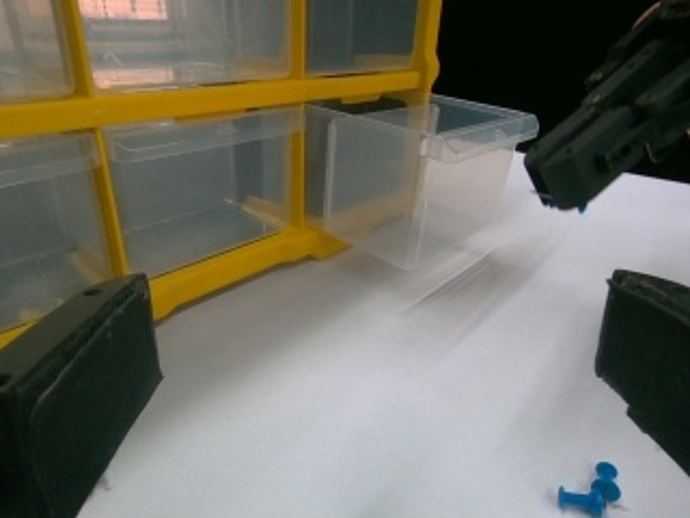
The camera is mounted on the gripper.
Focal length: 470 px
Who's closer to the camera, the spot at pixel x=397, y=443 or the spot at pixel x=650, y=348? spot at pixel x=650, y=348
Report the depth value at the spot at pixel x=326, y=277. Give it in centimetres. 31.2
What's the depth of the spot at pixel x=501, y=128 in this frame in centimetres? 26.8
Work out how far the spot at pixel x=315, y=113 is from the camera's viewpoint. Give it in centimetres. 27.9
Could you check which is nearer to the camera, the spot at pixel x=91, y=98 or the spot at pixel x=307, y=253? spot at pixel x=91, y=98
